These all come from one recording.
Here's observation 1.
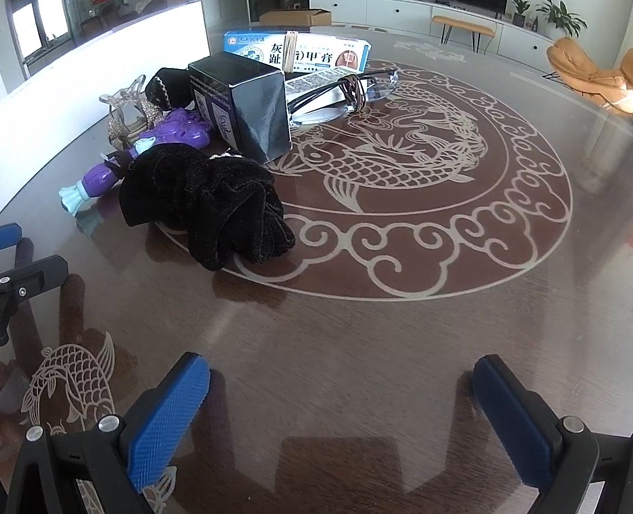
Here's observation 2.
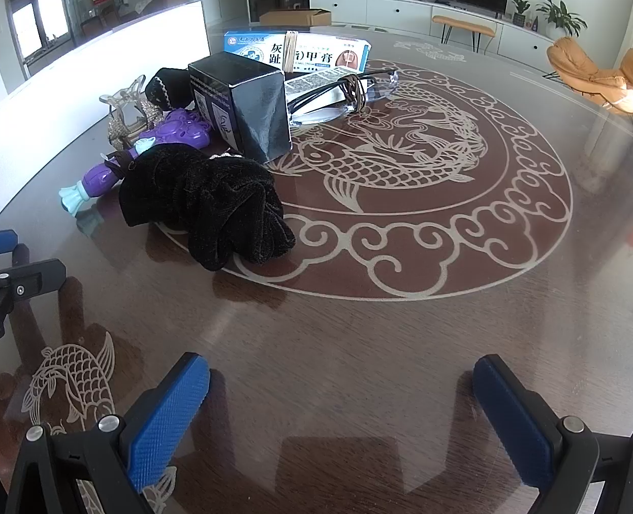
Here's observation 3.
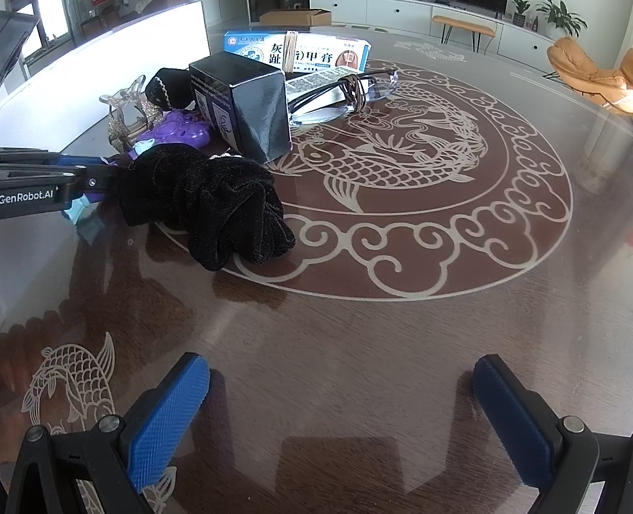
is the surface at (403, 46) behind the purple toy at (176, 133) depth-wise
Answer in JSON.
{"estimate": true}

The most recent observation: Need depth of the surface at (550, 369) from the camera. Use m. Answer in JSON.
{"estimate_m": 0.101}

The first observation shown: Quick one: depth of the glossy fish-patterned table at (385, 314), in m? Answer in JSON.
{"estimate_m": 0.126}

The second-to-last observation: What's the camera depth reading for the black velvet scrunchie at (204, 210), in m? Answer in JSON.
{"estimate_m": 0.121}

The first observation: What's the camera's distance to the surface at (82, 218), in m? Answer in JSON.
{"estimate_m": 0.182}

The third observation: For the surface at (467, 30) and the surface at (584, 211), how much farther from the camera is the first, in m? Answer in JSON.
{"estimate_m": 1.678}

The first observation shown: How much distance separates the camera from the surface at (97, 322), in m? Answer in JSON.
{"estimate_m": 0.130}

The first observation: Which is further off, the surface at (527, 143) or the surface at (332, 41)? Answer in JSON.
{"estimate": "surface at (332, 41)"}

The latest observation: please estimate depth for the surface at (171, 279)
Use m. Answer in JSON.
{"estimate_m": 0.143}

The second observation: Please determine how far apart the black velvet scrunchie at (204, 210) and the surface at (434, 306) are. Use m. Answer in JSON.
{"estimate_m": 0.104}

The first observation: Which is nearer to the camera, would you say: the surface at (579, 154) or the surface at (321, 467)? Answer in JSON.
{"estimate": "surface at (321, 467)"}

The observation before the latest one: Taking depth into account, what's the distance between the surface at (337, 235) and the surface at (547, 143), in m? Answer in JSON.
{"estimate_m": 0.224}

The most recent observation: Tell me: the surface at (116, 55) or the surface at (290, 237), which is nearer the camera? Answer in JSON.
{"estimate": "surface at (290, 237)"}

